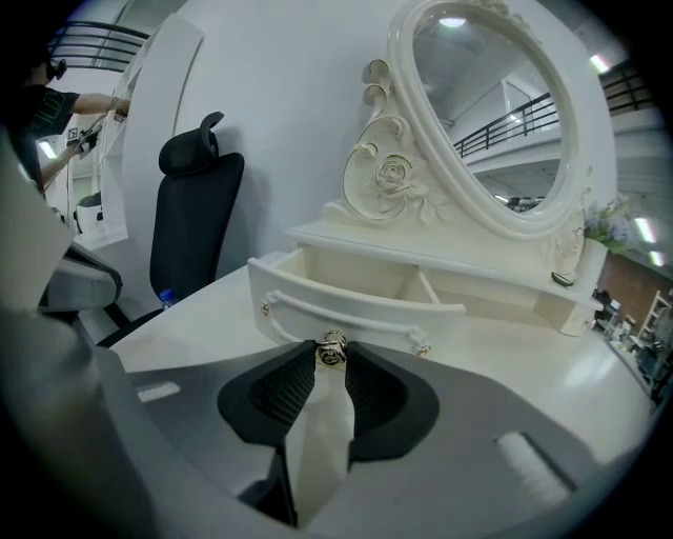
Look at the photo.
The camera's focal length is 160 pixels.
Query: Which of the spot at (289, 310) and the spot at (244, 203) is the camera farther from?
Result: the spot at (244, 203)
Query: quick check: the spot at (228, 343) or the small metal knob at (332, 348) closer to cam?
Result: the small metal knob at (332, 348)
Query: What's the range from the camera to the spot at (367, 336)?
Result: 111 mm
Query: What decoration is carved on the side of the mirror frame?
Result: It has a carved rose with leaves and curling scrolls.
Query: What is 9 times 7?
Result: 63
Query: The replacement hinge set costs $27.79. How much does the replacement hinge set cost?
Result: The replacement hinge set costs $27.79.
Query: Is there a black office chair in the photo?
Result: Yes, on the left
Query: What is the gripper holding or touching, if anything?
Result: A small metal knob, or it's just about to
